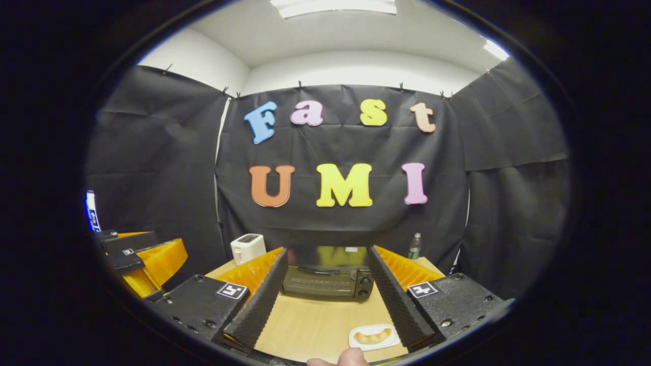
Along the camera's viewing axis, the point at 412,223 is 0.957 metres out.
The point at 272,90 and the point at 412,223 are 1.542 metres apart.
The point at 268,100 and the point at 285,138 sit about 0.430 metres from each other.
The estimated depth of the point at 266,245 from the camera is 0.990 metres.
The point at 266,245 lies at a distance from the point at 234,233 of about 0.246 metres.
